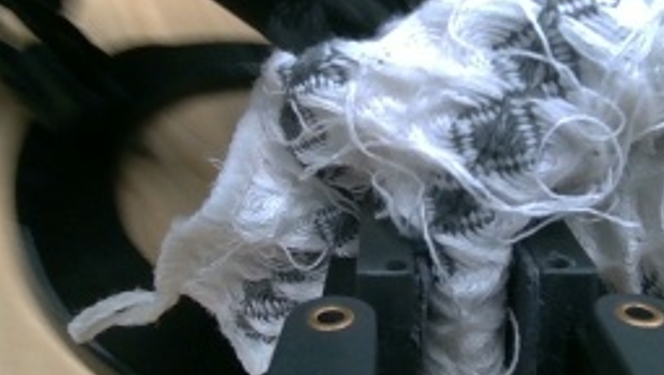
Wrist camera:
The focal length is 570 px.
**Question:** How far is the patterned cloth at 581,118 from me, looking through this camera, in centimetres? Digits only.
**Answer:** 7.9

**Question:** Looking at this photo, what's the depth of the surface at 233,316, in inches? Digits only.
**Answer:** 4.5

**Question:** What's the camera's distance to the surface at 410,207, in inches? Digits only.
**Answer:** 3.4

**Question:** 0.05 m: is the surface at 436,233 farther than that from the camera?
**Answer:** yes

